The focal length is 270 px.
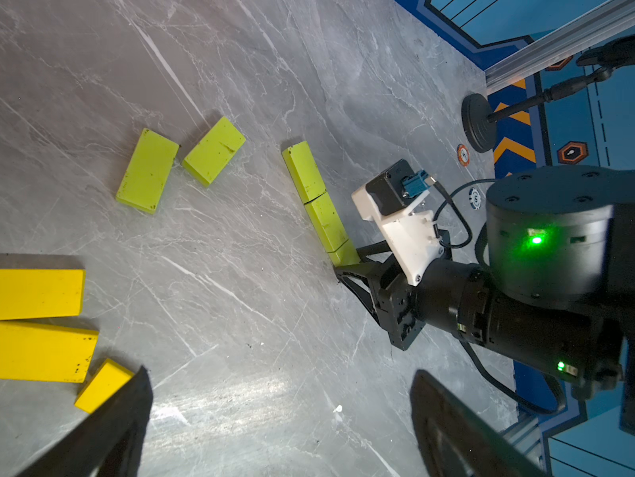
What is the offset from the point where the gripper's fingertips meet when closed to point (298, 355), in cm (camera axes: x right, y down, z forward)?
(-1.0, 6.8, 19.2)

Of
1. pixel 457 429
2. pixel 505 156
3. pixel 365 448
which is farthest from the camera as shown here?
pixel 505 156

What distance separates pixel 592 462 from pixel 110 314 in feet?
2.65

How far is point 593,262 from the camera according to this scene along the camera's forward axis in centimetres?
15.8

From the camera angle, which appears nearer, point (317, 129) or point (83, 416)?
point (83, 416)

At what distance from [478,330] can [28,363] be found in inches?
12.38

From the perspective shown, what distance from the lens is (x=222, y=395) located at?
234 mm

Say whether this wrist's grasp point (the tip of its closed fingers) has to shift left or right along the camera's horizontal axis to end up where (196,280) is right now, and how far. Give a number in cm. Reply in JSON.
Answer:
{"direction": "left", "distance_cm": 9.8}

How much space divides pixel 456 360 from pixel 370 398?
200 millimetres

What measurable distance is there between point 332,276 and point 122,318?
217 mm

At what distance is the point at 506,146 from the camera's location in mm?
693

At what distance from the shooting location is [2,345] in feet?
0.46

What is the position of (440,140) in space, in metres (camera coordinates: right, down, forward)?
(0.216, -0.165, 0.511)

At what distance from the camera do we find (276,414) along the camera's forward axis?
265 mm

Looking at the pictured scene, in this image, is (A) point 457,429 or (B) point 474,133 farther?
(B) point 474,133

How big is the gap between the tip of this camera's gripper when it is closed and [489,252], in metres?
0.17

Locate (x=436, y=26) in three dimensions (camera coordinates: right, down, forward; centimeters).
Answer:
(22.8, -38.9, 55.1)

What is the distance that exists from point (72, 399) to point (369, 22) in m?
0.55

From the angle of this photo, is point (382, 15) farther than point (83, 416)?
Yes

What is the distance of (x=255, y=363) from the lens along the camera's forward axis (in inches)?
10.10

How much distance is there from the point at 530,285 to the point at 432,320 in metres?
0.09

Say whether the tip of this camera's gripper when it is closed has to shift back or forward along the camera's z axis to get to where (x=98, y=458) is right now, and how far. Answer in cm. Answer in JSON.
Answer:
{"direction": "back", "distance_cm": 3.7}

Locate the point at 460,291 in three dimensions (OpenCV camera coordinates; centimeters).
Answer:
(11.5, 4.0, 23.7)

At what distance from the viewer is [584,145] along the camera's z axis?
0.60 m

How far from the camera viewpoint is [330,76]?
358 millimetres

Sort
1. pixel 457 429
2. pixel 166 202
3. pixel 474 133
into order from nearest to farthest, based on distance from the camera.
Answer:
pixel 457 429 < pixel 166 202 < pixel 474 133

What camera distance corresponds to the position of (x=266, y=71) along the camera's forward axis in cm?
29.6
